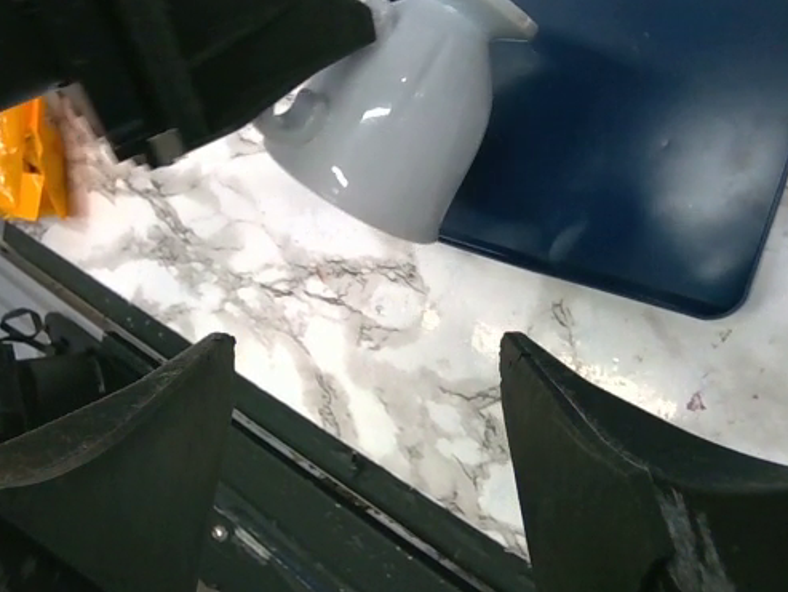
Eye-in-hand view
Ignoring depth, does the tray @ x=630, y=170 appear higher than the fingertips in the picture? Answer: Yes.
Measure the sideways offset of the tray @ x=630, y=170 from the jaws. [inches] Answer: Maybe 4.5 inches to the right.
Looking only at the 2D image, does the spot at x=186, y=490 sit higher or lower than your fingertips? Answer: In the 2D image, the spot at x=186, y=490 appears lower than the fingertips.
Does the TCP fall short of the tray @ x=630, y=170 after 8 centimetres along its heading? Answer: Yes
